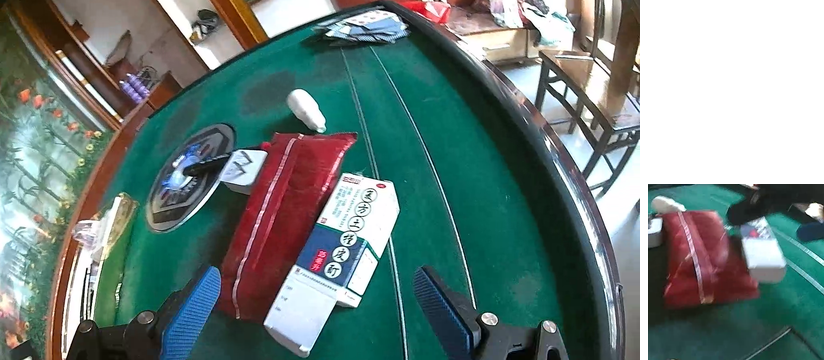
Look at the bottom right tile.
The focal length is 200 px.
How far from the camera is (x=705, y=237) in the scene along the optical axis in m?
0.213

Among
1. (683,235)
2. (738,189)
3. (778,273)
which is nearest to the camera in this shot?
(778,273)

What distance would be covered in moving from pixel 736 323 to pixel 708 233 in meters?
0.107

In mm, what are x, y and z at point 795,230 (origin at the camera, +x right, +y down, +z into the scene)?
(93, -67, 299)

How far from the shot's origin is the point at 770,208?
12.2 cm

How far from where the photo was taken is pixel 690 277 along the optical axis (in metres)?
0.170

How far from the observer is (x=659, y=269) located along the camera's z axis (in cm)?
20.6

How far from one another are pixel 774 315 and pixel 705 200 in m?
0.276

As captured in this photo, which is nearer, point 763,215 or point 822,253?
point 763,215

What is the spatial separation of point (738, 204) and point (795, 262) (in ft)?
0.397

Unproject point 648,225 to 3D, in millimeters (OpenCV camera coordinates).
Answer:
(-105, -63, 233)

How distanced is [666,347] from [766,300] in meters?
0.097

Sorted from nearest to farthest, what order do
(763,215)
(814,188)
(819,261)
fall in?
(814,188) → (763,215) → (819,261)

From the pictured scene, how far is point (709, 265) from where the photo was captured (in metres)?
0.181

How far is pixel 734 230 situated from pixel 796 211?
0.144 metres

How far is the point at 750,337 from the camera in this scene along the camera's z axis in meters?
0.153

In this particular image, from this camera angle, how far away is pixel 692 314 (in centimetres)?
16.4

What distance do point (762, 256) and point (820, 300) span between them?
0.248 feet

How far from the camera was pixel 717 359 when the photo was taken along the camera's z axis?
136 mm

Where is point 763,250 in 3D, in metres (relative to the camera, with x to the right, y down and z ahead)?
(0.026, -0.020, 0.185)

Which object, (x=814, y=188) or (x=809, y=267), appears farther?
(x=809, y=267)

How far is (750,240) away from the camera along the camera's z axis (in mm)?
196

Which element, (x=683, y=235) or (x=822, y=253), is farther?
(x=822, y=253)
